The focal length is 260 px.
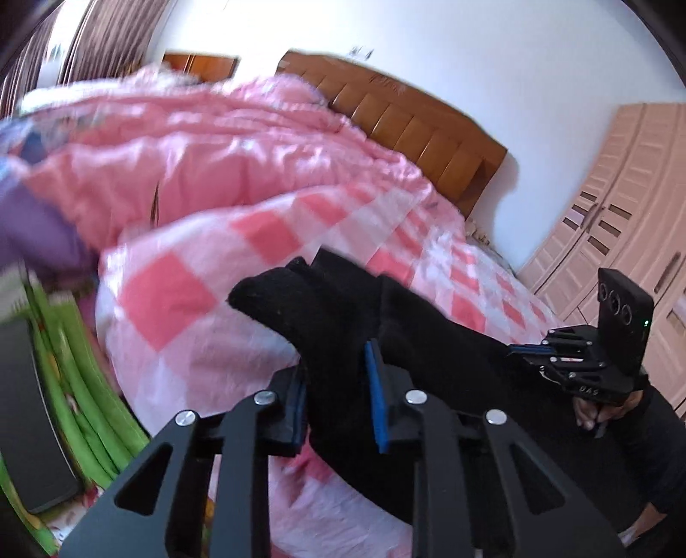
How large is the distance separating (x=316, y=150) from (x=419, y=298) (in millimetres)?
548

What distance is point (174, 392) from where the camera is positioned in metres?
0.11

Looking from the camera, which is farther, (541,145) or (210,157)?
(541,145)

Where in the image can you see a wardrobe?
[621, 215]

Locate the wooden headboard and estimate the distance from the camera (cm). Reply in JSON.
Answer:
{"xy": [407, 129], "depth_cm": 147.4}

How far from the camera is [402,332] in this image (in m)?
0.18

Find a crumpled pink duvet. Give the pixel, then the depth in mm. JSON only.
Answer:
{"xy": [214, 150], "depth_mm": 348}

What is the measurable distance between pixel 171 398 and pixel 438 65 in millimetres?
2114

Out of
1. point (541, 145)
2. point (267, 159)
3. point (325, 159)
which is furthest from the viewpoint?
point (541, 145)

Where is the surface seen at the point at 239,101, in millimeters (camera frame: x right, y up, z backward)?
(-407, 714, -808)

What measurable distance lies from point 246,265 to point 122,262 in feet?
0.34

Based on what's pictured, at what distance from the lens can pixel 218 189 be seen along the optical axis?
33.6 centimetres

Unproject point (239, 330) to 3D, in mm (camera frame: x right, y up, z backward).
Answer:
(-66, -30, -158)

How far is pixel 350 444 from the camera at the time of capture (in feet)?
0.36

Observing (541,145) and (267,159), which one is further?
(541,145)

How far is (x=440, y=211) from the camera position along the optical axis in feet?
3.97

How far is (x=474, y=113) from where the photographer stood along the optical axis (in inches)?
54.19

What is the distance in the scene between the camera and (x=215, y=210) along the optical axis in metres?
0.34

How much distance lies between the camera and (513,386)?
0.20 metres

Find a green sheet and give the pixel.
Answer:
(76, 386)

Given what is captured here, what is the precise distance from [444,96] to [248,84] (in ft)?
4.16

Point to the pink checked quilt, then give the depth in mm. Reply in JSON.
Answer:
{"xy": [171, 301], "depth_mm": 145}
